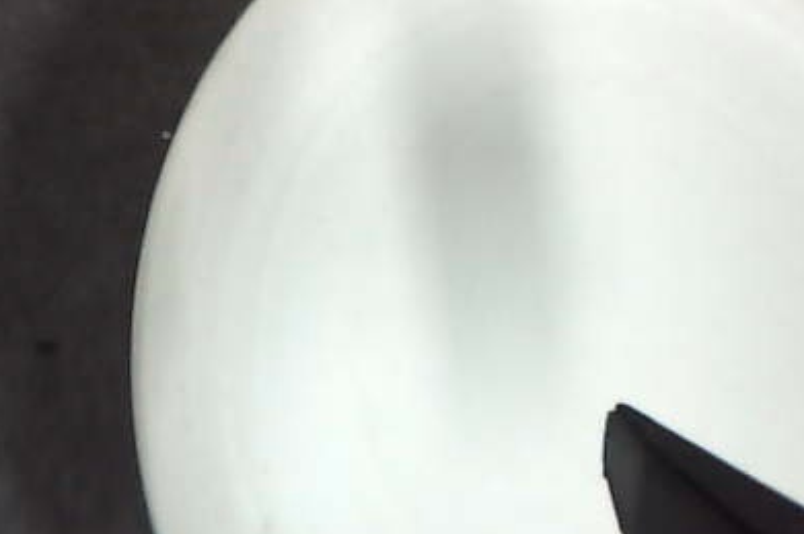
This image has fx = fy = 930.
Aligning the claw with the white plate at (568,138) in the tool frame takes 5.8 centimeters to the right and 1.4 centimeters up.
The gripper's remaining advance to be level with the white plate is 9.4 centimeters.
